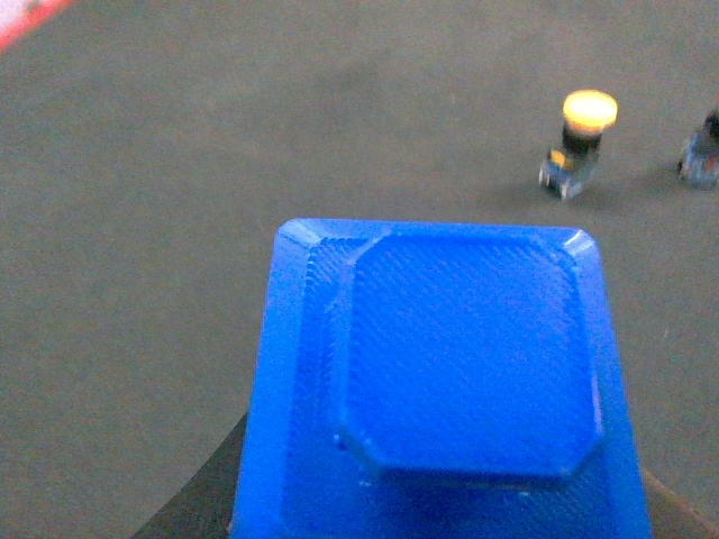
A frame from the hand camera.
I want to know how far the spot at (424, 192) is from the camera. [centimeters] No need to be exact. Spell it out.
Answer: Forty-two centimetres
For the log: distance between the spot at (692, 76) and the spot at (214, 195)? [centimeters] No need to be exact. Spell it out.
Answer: Fifty-eight centimetres
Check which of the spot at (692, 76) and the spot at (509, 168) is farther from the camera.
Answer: The spot at (692, 76)
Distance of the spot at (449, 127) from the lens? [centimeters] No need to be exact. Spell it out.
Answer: Forty-nine centimetres
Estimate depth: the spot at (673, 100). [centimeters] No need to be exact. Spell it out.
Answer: Fifty-two centimetres
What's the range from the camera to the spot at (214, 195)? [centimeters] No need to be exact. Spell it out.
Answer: Forty-three centimetres
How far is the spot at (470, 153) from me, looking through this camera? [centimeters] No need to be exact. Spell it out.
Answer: Forty-five centimetres
